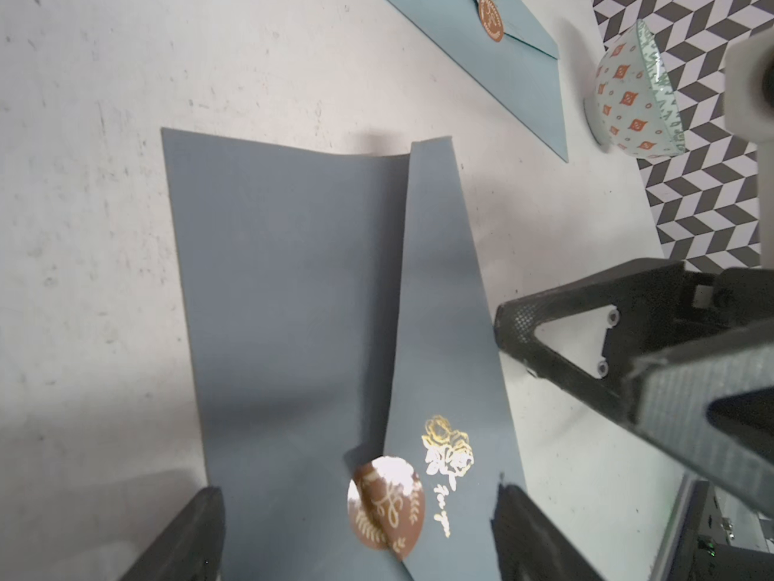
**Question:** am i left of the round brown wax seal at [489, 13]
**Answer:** Yes

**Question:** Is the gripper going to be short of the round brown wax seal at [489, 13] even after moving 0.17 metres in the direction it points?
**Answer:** Yes

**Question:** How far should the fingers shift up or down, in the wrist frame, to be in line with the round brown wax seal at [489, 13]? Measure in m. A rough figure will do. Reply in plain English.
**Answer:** A correction of 0.11 metres up.

